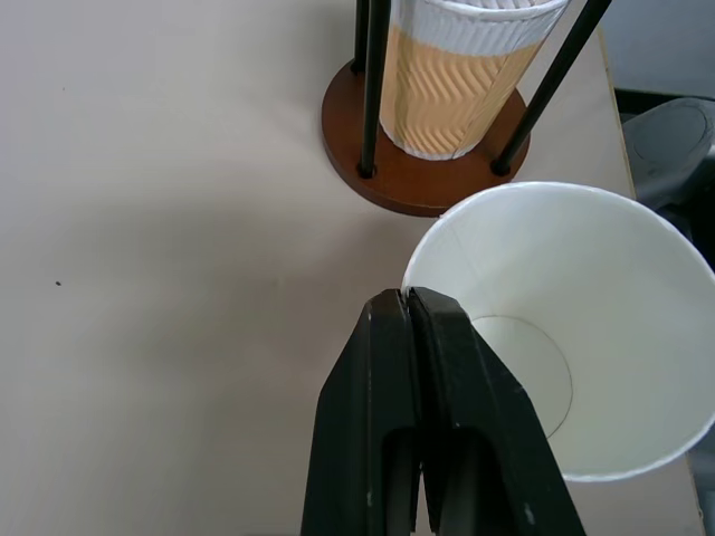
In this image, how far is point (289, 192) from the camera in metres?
0.211

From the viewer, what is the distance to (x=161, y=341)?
181 mm

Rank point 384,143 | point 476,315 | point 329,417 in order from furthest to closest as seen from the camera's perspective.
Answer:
point 384,143 → point 476,315 → point 329,417

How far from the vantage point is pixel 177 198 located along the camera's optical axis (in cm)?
20.7

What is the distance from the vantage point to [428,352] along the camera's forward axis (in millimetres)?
71

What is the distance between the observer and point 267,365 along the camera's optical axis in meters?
0.179

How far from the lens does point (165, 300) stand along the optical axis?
7.36 inches

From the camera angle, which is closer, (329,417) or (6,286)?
(329,417)

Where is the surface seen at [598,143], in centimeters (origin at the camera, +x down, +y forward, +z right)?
(-6.6, 22.8, 12.6)

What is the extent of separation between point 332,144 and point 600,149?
0.139 metres

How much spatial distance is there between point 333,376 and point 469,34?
121 mm

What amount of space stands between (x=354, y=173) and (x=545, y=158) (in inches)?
3.95

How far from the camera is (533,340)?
175 mm

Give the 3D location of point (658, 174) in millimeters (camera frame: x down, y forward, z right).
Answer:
(-80, 363, 252)

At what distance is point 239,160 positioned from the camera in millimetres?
216

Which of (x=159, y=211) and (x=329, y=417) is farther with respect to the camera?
(x=159, y=211)

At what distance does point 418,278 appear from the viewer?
0.374 feet

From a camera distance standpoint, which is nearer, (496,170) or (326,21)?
(496,170)

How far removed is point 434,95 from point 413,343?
12.6cm

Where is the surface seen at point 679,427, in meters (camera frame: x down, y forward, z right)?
(0.038, 0.103, 0.077)

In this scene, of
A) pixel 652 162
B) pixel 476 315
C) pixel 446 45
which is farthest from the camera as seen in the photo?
pixel 652 162

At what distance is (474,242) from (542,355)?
6.5 centimetres

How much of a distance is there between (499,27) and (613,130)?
0.435 ft
